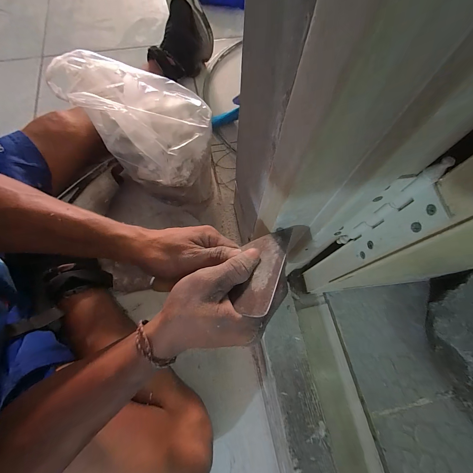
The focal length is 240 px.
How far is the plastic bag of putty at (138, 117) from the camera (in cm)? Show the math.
Opposite edges: (45, 79), (211, 138)
True span: about 30.3 cm
Span in the image = sqrt((211 - 45)^2 + (138 - 79)^2) = 176 px
Depth = focal length * true span / span in the image = 240 * 30.3 / 176 = 41.3 cm
